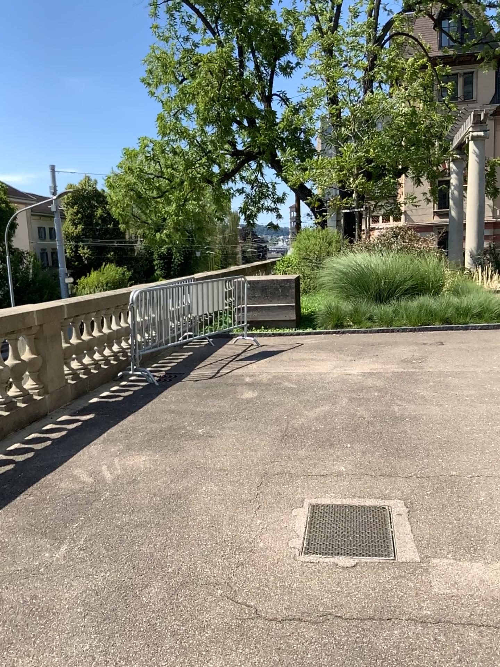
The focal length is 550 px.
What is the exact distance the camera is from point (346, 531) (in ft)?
9.47

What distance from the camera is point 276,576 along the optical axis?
255cm

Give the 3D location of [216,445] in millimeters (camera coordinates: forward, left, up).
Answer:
(4371, 258, -941)

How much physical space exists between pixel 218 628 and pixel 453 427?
2742 mm

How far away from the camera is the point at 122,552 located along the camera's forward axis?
2865 millimetres

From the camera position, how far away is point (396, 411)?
4.86 m

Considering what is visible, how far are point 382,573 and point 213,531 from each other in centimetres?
94

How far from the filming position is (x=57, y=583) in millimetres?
2625

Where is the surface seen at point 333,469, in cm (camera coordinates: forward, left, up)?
(370, -56, -95)

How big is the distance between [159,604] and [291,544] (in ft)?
2.40

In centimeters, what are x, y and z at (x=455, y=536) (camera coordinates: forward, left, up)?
(275, -103, -104)

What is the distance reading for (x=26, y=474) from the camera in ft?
13.1

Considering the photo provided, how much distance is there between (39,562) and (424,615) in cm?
188

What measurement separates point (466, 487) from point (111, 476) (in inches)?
91.2

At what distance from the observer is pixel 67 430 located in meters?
4.96

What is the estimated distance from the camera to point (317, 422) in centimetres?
477

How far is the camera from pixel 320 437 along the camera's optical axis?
436 cm
